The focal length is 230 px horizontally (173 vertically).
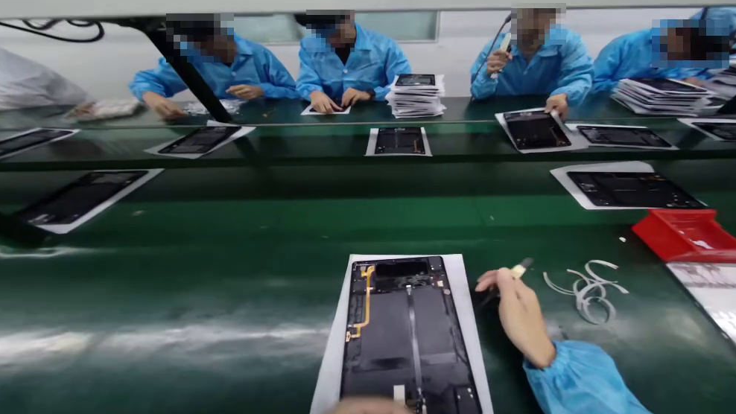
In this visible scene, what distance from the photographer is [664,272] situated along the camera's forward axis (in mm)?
327

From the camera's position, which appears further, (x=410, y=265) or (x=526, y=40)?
(x=526, y=40)

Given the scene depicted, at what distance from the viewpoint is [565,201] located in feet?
1.548

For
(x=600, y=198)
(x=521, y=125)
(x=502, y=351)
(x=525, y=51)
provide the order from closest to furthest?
1. (x=502, y=351)
2. (x=600, y=198)
3. (x=521, y=125)
4. (x=525, y=51)

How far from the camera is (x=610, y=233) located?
392 mm

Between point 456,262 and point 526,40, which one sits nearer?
point 456,262

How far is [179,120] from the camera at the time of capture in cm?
113.0

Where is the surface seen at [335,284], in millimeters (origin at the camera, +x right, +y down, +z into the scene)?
(-47, 166, 406)

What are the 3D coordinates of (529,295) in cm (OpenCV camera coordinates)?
(19.8, 14.4, 26.8)

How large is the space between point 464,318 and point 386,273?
14.0 centimetres

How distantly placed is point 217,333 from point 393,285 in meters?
0.257

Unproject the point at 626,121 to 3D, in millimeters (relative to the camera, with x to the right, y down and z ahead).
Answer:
(1127, -494, 807)

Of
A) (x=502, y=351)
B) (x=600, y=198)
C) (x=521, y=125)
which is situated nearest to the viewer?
(x=502, y=351)

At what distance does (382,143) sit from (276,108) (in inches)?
29.76

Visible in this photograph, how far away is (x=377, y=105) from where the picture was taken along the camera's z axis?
1.061 m

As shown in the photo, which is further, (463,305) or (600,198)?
(600,198)

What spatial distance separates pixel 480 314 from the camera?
1.091 feet

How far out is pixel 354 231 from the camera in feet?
1.606

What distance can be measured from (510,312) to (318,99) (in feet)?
3.544

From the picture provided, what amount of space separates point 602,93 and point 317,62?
1395 millimetres

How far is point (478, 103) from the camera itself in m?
1.071

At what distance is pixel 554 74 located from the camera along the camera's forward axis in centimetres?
81.9

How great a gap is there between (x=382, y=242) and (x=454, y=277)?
0.153m
